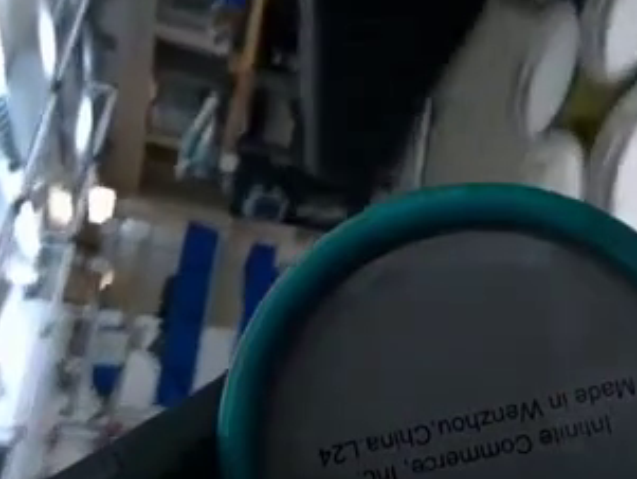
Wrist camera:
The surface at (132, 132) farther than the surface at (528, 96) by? About 4.56 m.
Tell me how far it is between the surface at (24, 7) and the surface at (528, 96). About 5.03 m.
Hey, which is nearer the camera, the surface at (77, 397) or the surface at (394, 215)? The surface at (394, 215).
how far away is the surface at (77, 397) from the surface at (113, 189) About 1.38 m.
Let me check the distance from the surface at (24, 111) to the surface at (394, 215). About 5.09 m.
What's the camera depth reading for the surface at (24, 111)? About 4.75 m.
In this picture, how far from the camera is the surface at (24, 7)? About 4.76 m.
